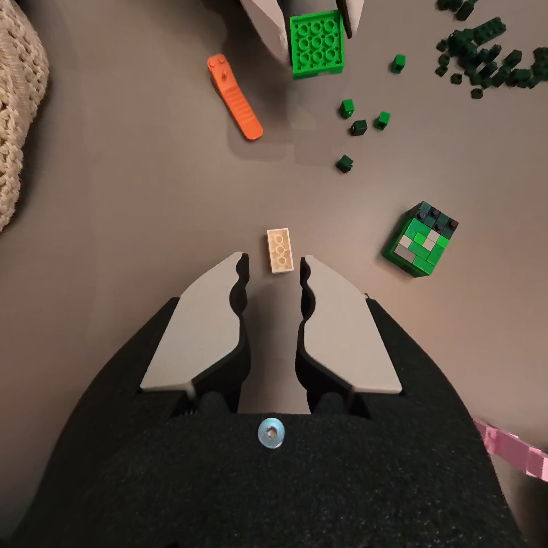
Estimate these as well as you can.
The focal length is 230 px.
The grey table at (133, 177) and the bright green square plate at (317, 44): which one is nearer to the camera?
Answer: the bright green square plate
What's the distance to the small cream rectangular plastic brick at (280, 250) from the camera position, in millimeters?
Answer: 173 millimeters
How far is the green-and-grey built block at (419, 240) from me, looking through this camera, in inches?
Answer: 6.8 inches
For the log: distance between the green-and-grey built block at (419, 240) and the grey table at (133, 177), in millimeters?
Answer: 224 millimeters
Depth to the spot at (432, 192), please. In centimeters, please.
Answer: 19.6 centimeters
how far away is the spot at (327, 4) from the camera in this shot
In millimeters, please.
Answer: 210 millimeters
